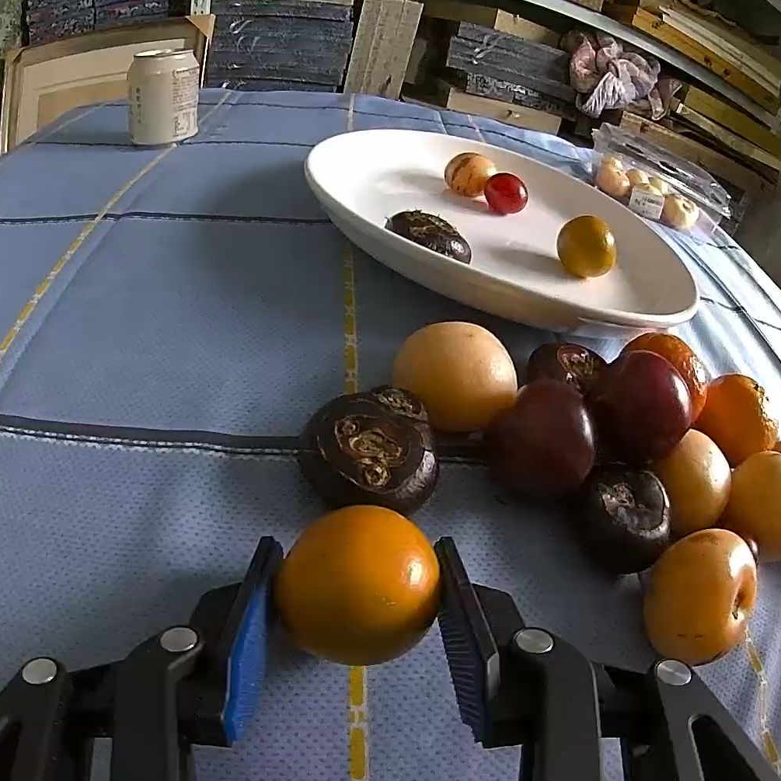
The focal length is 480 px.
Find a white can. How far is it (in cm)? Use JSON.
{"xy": [162, 96], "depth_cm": 30.1}
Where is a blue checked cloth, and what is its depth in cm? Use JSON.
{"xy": [85, 367], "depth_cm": 16.8}
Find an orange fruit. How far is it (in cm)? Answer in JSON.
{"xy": [358, 584], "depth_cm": 9.3}
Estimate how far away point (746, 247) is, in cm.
122.2
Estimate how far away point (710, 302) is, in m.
0.31
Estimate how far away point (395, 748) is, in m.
0.10
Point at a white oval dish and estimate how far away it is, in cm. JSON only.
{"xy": [500, 281], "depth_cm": 17.5}
